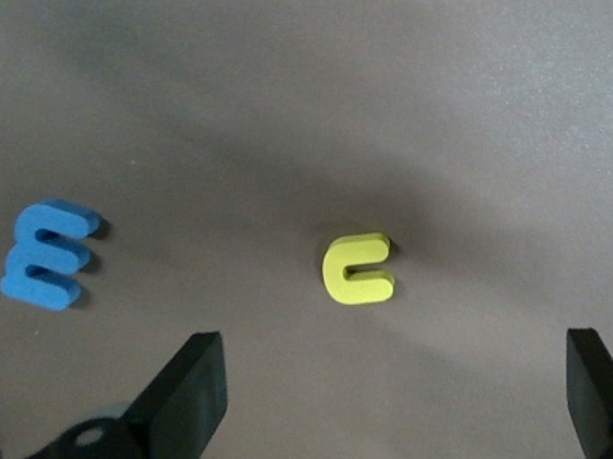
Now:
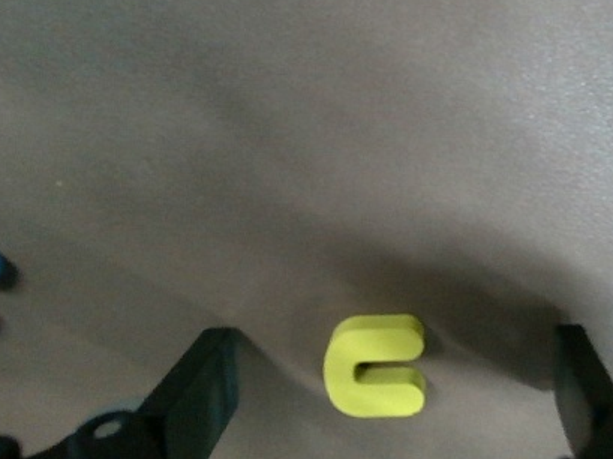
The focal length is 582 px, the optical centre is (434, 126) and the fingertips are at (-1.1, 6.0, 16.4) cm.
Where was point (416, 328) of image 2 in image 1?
[384, 240]
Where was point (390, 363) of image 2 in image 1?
[368, 266]
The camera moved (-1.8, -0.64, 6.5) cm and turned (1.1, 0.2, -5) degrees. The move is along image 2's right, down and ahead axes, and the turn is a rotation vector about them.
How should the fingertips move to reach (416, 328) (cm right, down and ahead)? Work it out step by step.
Same point in image 1: (384, 240)
Lens distortion: small
With the camera's turn undone = (384, 240) rotated by (-1.1, -0.2, 5) degrees = (371, 247)
Shift in y = 247 - 328 = -81 px
Pixels from centre = 247 - 126 = 121 px
Depth = (focal length × move down - pixels from centre × move ahead) / shift = (582 × (-0.64) - 121 × 6.5) / (-81) = (-372.48 - 786.5) / (-81) = -1158.98 / (-81) = 14.3 cm
Right of the camera = (x - centre x) × depth / focal length = (416 - 434) × 14.3 / 582 = -0.4 cm
Down from the camera = (y - centre y) × depth / focal length = (328 - 126) × 14.3 / 582 = 5.0 cm
From the fingertips = (right, down, depth) - fingertips = (-0.4, 5.0, 14.3) - (-1.1, 6.0, 16.4) = (0.7, -1.0, -2.1) cm
Between the fingers? maybe
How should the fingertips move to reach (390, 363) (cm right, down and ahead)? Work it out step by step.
Same point in image 1: (368, 266)
Lens distortion: small
With the camera's turn undone = (368, 266) rotated by (-1.1, -0.2, 5) degrees = (353, 272)
Shift in y = 272 - 363 = -91 px
Pixels from centre = 272 - 126 = 146 px
Depth = (focal length × move down - pixels from centre × move ahead) / shift = (582 × (-0.64) - 146 × 6.5) / (-91) = (-372.48 - 949) / (-91) = -1321.48 / (-91) = 14.5 cm
Right of the camera = (x - centre x) × depth / focal length = (390 - 434) × 14.5 / 582 = -1.1 cm
Down from the camera = (y - centre y) × depth / focal length = (363 - 126) × 14.5 / 582 = 5.9 cm
From the fingertips = (right, down, depth) - fingertips = (-1.1, 5.9, 14.5) - (-1.1, 6.0, 16.4) = (0.0, -0.1, -1.9) cm
Between the fingers? yes
